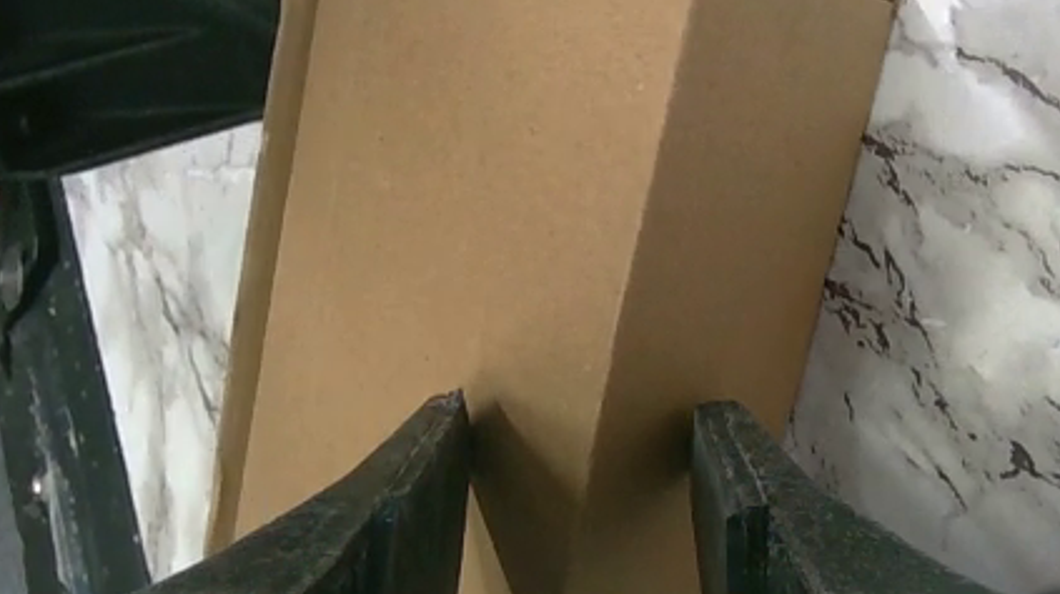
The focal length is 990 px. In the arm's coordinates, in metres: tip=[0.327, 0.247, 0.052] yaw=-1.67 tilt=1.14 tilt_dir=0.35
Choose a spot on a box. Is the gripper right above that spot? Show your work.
Box: pixel (565, 121)
Where the gripper would land: (583, 416)
Offset right in the picture ≈ 0.010 m
Offset up in the picture ≈ 0.041 m
Picture right, in the arm's axes = (cos(yaw), sin(yaw)) = (cos(-1.67), sin(-1.67)) = (-0.099, -0.995)
Picture up, in the arm's axes = (-sin(yaw), cos(yaw)) = (0.995, -0.099)
Move = offset right · picture right + offset up · picture up = 0.010 · (-0.099, -0.995) + 0.041 · (0.995, -0.099) = (0.040, -0.014) m
New position = tip + move = (0.327, 0.247) + (0.040, -0.014) = (0.367, 0.233) m
Length of the move = √(0.040² + (-0.014)²) = 0.042 m
Lined up (within 0.02 m)? 0.042 ≥ 0.02, so no
